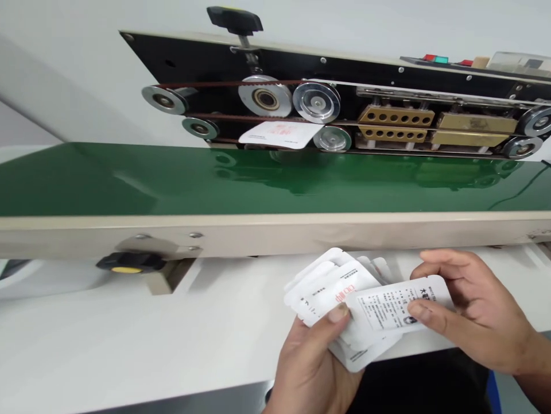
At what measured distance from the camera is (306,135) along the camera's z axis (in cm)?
20.3

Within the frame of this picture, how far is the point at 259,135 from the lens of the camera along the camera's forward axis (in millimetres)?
216

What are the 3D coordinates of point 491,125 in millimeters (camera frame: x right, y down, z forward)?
(252, -144, 139)

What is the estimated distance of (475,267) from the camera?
0.090 meters

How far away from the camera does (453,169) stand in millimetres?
216

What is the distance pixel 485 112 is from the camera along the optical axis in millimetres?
150

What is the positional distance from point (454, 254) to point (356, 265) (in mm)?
91

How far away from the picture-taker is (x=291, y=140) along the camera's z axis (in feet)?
0.652

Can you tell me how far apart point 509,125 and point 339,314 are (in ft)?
1.161

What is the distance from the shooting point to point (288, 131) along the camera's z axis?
0.695 feet

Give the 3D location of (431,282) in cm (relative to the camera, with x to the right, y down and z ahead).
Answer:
(11.7, 8.6, 11.4)

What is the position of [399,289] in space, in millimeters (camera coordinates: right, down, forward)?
(93, 94, 128)

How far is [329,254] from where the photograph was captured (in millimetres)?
194

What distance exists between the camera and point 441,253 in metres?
0.108
